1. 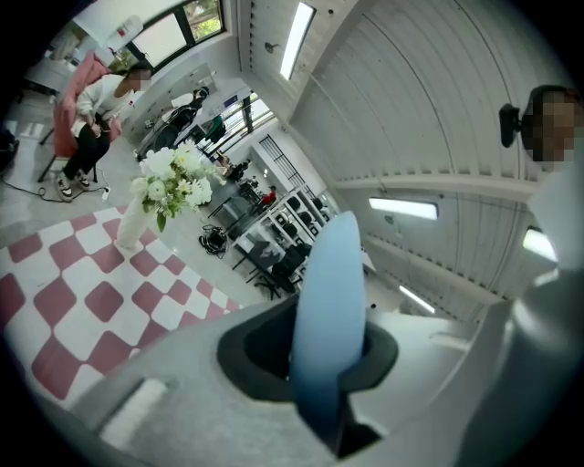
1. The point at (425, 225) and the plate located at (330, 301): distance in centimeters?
Around 288 cm.
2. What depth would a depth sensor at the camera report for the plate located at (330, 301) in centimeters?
Around 8 cm.
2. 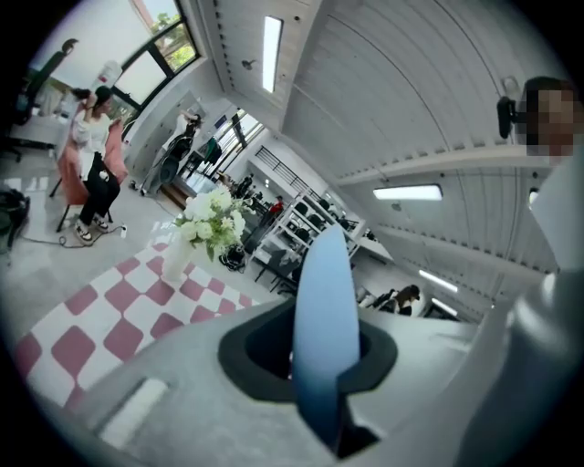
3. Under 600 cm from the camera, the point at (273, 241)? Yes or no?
Yes.
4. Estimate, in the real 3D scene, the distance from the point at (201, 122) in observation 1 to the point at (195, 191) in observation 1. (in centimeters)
Around 482 cm.
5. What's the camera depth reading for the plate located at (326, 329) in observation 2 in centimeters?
Around 7 cm.
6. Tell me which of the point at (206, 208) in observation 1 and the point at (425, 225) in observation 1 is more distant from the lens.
The point at (206, 208) in observation 1.
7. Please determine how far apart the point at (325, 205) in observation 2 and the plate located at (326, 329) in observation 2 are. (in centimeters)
Around 330 cm.
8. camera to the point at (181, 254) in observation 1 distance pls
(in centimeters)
Around 131 cm.
